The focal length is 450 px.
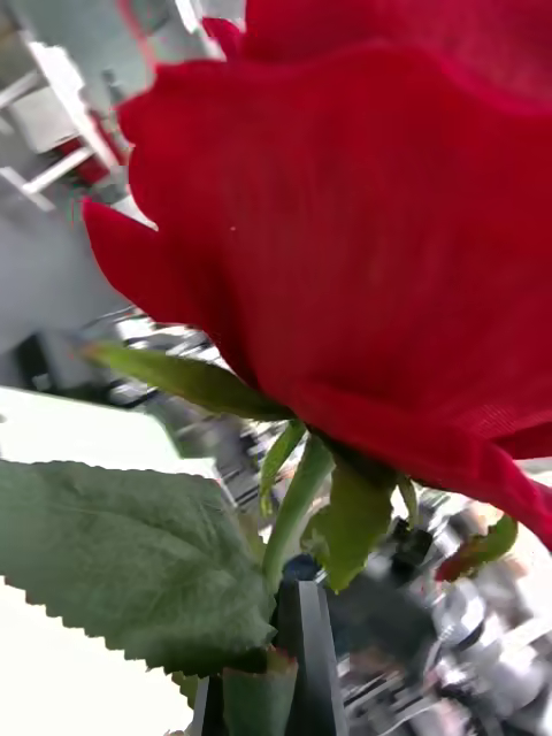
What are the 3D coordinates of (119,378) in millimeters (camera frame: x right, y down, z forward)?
(-832, 58, 2429)

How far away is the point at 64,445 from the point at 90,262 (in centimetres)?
416.5

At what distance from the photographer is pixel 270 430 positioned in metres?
3.08

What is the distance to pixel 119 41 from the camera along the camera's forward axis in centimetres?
623.6

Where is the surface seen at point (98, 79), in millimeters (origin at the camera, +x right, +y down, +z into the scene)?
(-2411, -3977, 6140)

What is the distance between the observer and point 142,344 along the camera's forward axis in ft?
7.16

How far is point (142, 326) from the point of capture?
86.44 inches

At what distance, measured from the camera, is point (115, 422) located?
0.98m

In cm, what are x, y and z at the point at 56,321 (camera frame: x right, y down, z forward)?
(-144.1, -31.2, 298.8)

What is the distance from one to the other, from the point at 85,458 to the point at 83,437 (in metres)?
0.05

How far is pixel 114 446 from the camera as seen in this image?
35.66 inches

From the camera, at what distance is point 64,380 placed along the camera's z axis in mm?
2194

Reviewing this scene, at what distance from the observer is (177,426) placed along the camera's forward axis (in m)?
3.87

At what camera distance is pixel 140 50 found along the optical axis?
20.896 ft
